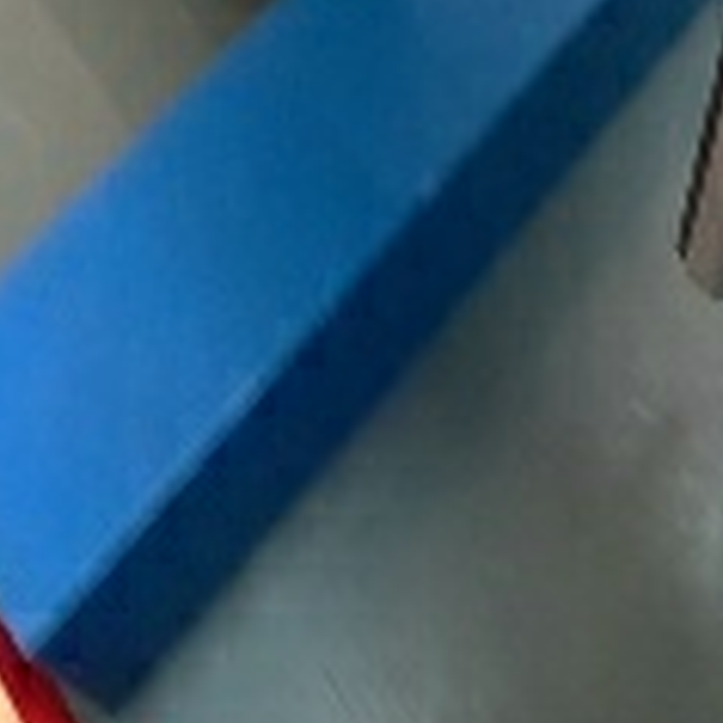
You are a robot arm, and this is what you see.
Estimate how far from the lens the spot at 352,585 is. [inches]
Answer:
The spot at 352,585 sits about 6.3 in away.
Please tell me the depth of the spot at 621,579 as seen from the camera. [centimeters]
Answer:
I'd say 15.5 cm.
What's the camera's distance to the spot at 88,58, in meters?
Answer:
Approximately 0.198 m.
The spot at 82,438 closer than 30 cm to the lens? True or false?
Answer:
True
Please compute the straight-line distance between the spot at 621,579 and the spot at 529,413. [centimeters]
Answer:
The distance is about 2.6 cm.
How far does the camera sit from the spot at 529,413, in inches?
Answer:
Estimated at 6.5 in.
